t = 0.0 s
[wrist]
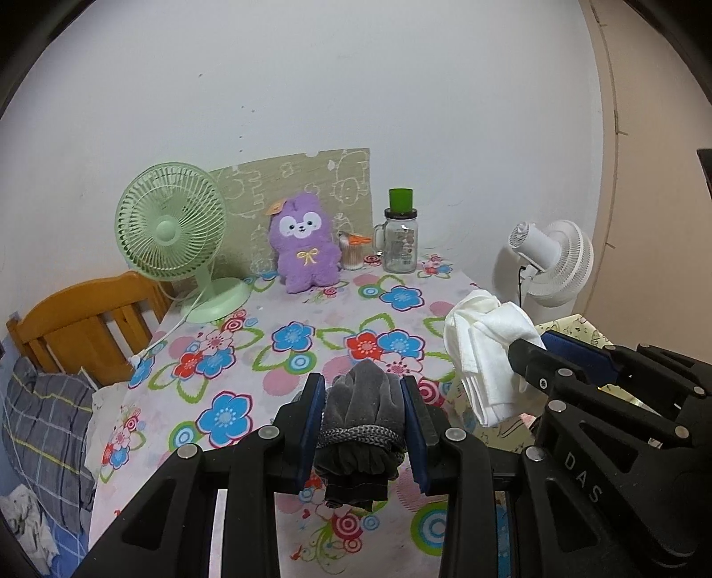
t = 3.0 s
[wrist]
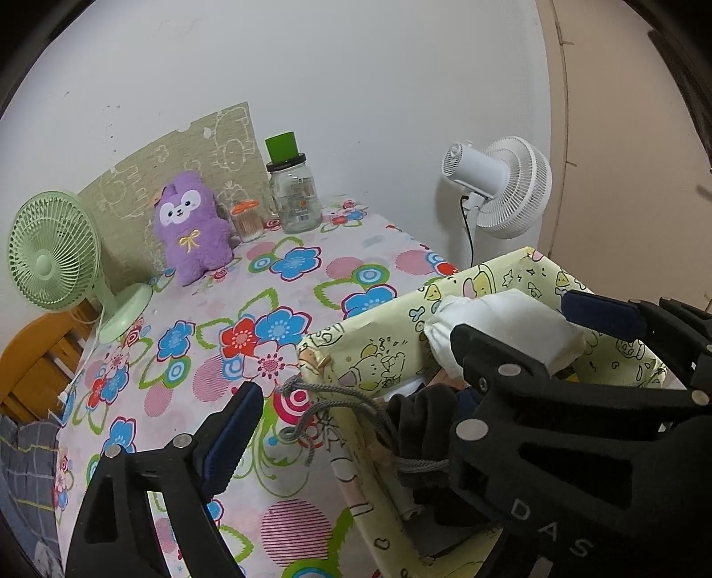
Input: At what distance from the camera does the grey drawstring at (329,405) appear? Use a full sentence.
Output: The camera sees the grey drawstring at (329,405) at a depth of 12.0 cm.
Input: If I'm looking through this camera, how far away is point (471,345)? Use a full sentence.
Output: The depth of point (471,345) is 10.0 cm.
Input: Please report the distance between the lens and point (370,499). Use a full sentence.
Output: Point (370,499) appears at a camera distance of 9.3 cm.
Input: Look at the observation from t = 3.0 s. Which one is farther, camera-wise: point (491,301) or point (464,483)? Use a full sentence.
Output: Comparing point (464,483) and point (491,301), the more distant object is point (491,301).
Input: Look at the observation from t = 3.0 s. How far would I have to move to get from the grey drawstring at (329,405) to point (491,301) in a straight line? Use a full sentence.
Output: The grey drawstring at (329,405) and point (491,301) sit about 11.0 cm from each other.
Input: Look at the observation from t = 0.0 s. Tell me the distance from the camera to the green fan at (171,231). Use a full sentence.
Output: The distance from the camera to the green fan at (171,231) comes out to 35.3 cm.
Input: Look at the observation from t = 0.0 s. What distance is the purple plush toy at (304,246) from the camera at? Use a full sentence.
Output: The purple plush toy at (304,246) sits 54.4 cm from the camera.
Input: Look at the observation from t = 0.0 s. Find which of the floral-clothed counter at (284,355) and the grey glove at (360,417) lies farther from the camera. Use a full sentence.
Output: Comparing the grey glove at (360,417) and the floral-clothed counter at (284,355), the more distant object is the floral-clothed counter.
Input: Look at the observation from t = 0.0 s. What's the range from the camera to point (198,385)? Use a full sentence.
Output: The estimated depth of point (198,385) from the camera is 35.3 cm.
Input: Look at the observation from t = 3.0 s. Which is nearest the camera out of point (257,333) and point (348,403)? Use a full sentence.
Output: In the depth comparison of point (257,333) and point (348,403), the closer one is point (348,403).
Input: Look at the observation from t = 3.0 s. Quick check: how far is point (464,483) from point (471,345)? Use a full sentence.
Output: The real-world distance between point (464,483) and point (471,345) is approximately 5.8 cm.
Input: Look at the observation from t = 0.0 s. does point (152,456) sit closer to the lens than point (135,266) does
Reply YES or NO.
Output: YES
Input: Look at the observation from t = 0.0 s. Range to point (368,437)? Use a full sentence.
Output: The range from the camera to point (368,437) is 9.0 cm.
